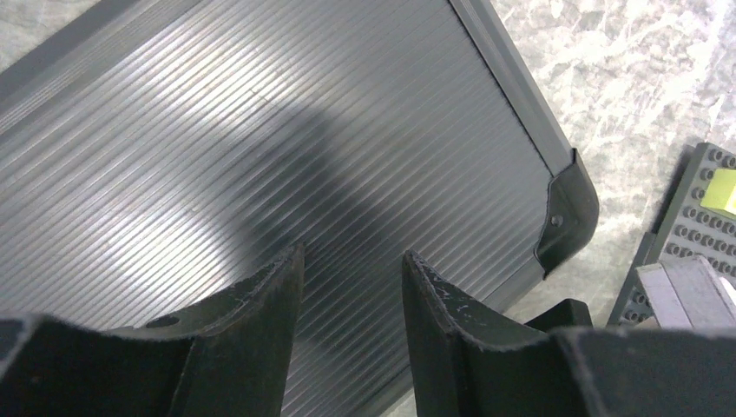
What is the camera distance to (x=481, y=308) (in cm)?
8.8

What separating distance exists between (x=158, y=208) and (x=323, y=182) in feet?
0.201

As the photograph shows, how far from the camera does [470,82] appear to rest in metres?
0.154

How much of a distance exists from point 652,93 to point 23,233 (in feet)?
1.301

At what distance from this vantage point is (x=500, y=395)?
5.0 cm

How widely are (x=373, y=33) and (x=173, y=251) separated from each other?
11.2 centimetres

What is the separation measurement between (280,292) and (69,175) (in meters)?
0.086

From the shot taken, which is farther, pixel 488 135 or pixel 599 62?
pixel 599 62

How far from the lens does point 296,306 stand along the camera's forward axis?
135 mm

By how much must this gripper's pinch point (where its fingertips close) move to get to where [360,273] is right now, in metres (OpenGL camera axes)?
(0.003, -0.009, -0.010)

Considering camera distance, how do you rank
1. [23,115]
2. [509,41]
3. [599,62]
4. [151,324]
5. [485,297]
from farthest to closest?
1. [599,62]
2. [485,297]
3. [509,41]
4. [23,115]
5. [151,324]

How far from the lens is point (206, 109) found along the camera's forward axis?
134mm

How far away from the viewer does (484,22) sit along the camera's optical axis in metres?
0.150

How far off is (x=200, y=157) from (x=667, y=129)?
355 mm

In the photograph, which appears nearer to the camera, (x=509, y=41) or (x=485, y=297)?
(x=509, y=41)

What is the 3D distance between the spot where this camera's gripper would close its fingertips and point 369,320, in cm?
3.5

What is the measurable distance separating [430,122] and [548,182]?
0.210 ft

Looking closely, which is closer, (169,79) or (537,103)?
(169,79)

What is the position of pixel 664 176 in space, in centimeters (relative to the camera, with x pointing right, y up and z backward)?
(25.2, 2.9, -31.3)

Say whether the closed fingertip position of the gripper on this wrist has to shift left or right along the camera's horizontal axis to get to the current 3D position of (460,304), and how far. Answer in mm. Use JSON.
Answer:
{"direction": "right", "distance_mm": 28}

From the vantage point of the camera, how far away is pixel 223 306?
86mm

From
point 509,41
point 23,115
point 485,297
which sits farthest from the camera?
point 485,297

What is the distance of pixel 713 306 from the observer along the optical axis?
128 millimetres

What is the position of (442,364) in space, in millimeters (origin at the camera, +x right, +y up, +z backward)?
(14, -29, -72)

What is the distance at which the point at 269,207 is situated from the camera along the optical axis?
5.72 inches

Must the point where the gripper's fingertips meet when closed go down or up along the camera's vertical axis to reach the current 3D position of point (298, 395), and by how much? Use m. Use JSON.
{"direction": "down", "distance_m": 0.063}

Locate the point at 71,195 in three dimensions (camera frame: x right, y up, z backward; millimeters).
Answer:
(-102, 5, -128)
